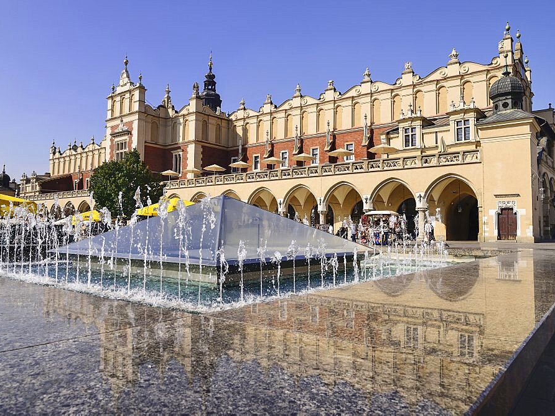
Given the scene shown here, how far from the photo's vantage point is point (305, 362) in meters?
2.06

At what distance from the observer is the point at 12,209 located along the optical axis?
61.0 feet

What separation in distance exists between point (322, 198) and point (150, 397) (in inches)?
986

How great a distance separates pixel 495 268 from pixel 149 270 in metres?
6.51

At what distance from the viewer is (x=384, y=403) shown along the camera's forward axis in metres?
1.57

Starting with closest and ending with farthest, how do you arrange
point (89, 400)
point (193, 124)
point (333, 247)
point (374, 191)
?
point (89, 400) < point (333, 247) < point (374, 191) < point (193, 124)

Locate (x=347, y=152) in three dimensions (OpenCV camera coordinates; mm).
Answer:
(5011, -4004, 28708)

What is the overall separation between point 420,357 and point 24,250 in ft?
47.5

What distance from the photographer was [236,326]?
9.21ft

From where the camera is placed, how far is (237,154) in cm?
4026

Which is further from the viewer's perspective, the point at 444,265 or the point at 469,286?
the point at 444,265

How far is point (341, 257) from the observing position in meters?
9.93

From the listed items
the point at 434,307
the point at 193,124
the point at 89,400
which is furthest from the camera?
the point at 193,124

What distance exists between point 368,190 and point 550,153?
49.4ft

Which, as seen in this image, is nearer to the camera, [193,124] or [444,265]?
[444,265]

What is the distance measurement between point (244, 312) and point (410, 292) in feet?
6.25

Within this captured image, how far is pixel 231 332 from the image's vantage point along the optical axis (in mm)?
2645

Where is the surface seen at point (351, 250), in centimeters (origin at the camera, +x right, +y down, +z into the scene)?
(193, 110, 1041)

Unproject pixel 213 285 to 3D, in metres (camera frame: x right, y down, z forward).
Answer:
(-1.10, 1.34, 6.97)

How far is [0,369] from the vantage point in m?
2.05

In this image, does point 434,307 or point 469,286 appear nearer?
point 434,307

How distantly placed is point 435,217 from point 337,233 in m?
6.45

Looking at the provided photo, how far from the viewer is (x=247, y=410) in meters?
1.55
